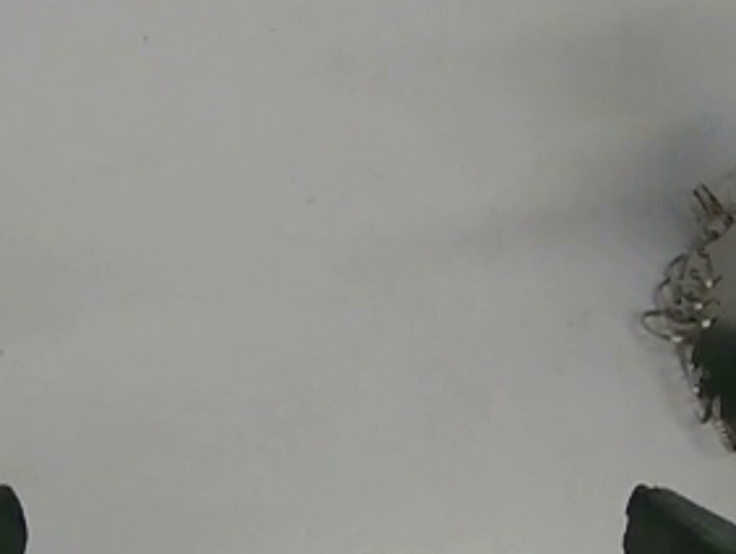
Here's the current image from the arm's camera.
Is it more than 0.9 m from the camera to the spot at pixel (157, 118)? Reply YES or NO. NO
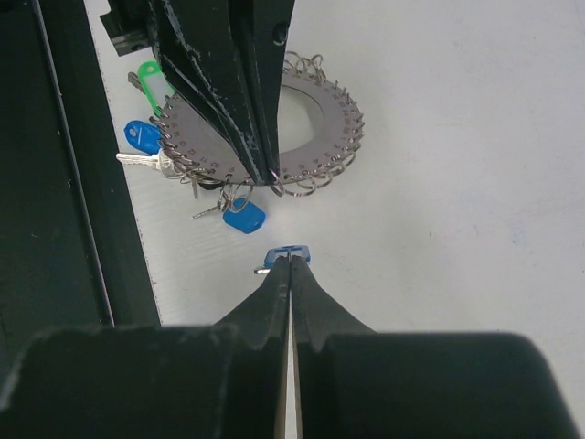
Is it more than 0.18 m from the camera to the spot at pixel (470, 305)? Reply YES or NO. YES
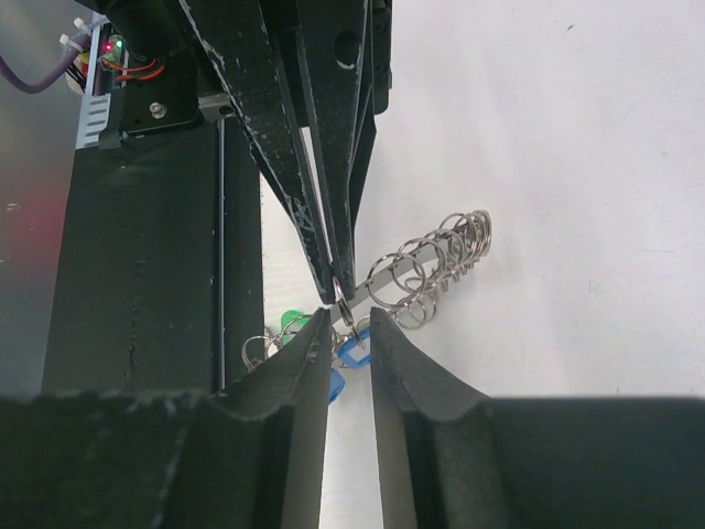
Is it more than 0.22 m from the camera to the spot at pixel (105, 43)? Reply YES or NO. YES
